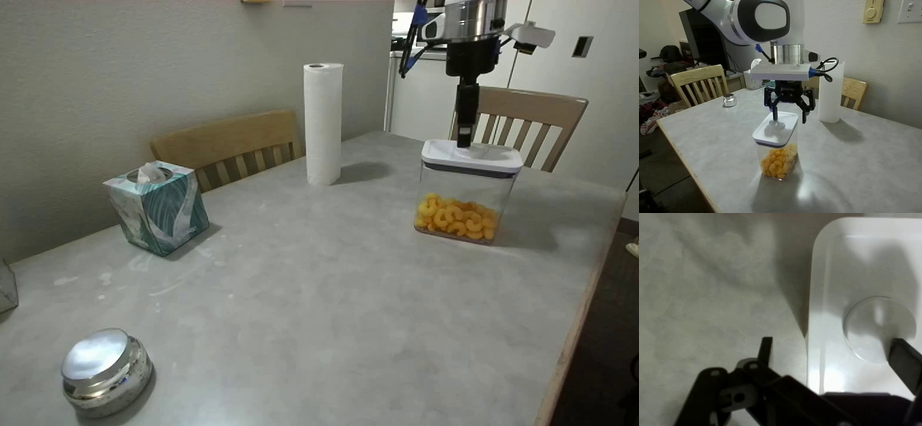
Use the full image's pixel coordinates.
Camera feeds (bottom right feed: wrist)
Prompt: Is point [712, 287] nearer to the point the photo was taken from than the round button at [878, 319]?
Response: no

Prompt: depth from camera for point [842, 282]
No need to be exact.
Response: 16 centimeters

Prompt: Straight-line distance, the round button at [878, 319] to point [782, 370]? No need to be exact.
Response: 23 centimeters

Prompt: How far back is point [782, 370] relative to point [858, 355], as seen by the camera? No need to be exact.
Response: 19 centimeters

Prompt: Which sits closer to the camera, point [689, 232] or point [827, 305], in this frame?
Response: point [827, 305]

Prompt: Camera-to-point [874, 375] range? No need to be exact.
Response: 17 centimeters

